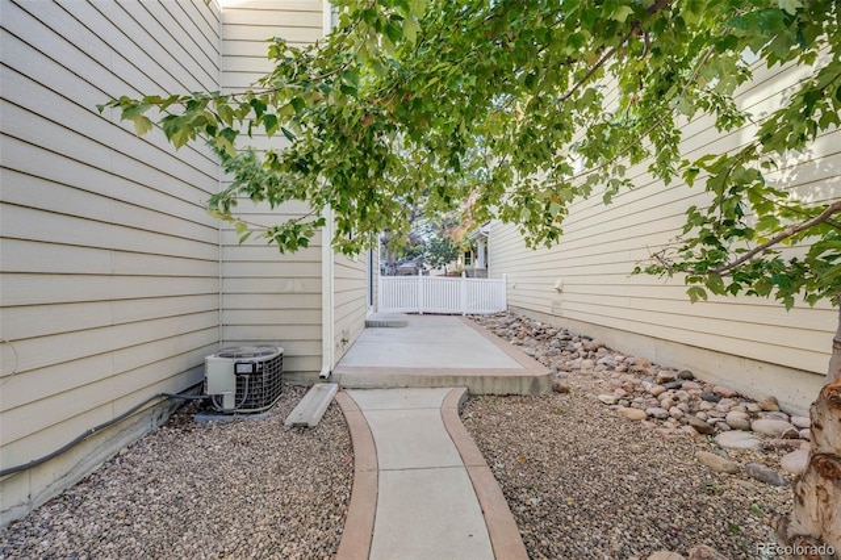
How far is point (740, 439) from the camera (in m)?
2.681
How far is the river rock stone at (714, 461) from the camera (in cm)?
238.3
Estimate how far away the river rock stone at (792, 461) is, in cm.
231.2
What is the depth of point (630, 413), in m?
3.229
